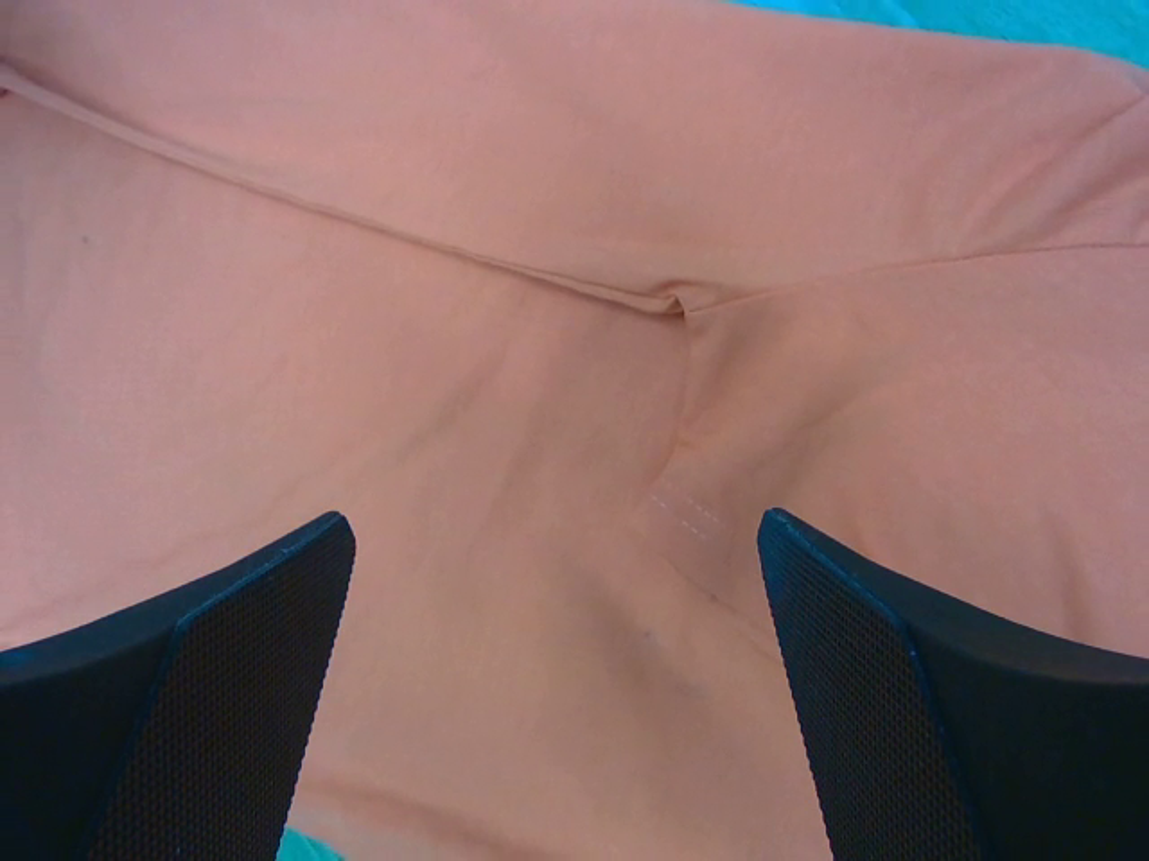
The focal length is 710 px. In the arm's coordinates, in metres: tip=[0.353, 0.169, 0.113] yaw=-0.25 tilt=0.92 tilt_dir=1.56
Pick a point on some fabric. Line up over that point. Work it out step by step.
Fabric: at (541, 287)
Spot straight below the gripper: (641, 495)
Offset right in the image ≈ -0.035 m
Offset up in the image ≈ 0.072 m
Image right, in the arm's axes = (cos(yaw), sin(yaw)) = (cos(-0.25), sin(-0.25)) = (0.969, -0.247)
Image up, in the arm's axes = (-sin(yaw), cos(yaw)) = (0.247, 0.969)
Move = offset right * image right + offset up * image up = -0.035 * (0.969, -0.247) + 0.072 * (0.247, 0.969) = (-0.016, 0.078) m
Goal = tip + move = (0.353, 0.169) + (-0.016, 0.078) = (0.337, 0.247) m
Length of the move = sqrt((-0.016)^2 + 0.078^2) = 0.080 m
Lined up already (within 0.02 m)? 0.080 >= 0.02, so no
